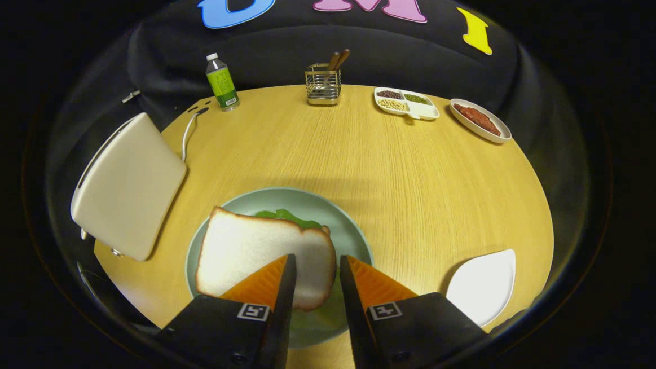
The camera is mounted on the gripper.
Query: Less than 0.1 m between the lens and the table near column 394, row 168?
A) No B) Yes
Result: A)
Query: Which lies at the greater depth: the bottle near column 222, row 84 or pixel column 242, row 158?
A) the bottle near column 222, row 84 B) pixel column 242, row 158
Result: A)
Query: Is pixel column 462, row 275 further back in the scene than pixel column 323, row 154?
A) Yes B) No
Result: B)
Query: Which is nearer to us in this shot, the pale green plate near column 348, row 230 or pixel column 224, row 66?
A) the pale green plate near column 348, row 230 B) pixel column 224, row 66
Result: A)
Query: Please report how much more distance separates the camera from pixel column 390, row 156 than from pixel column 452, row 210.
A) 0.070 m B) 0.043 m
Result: A)
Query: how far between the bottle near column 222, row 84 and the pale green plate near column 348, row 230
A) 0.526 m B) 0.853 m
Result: A)
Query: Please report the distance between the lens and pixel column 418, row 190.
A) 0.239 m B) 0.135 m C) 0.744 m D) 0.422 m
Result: A)
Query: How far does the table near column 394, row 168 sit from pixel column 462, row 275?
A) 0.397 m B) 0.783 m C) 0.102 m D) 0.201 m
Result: D)
